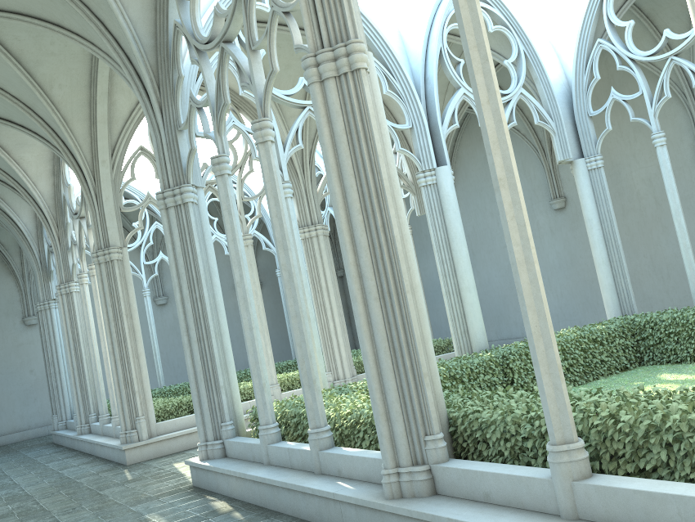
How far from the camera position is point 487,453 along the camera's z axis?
569cm

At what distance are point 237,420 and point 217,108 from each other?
4.21 metres

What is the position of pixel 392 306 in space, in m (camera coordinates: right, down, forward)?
(0.36, 0.37, 5.87)

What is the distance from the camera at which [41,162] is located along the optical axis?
1722 centimetres

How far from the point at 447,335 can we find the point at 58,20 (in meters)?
18.1

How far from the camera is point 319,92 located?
20.0 feet

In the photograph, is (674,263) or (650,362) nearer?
(650,362)

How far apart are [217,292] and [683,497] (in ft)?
23.8

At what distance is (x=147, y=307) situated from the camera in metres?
22.8

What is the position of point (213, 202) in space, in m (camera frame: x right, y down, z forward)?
(-5.11, -2.24, 27.55)

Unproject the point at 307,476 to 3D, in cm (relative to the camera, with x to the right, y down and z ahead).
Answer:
(-41, 216, 732)

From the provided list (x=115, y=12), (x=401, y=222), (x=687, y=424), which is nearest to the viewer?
(x=687, y=424)

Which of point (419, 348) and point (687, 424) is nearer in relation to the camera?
point (687, 424)

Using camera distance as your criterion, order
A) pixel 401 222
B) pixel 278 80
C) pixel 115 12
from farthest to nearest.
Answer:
pixel 278 80
pixel 115 12
pixel 401 222

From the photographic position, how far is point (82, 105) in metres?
13.5

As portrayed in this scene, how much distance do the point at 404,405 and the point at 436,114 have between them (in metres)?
7.77

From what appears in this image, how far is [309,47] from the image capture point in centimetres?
617

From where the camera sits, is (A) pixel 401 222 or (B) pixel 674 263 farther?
(B) pixel 674 263

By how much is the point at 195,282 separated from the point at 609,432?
21.1 ft

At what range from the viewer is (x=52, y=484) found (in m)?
12.6

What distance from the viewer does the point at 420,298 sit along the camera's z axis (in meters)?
6.14

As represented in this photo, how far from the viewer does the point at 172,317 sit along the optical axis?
27.4m

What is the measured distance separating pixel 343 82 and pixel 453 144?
18.4m
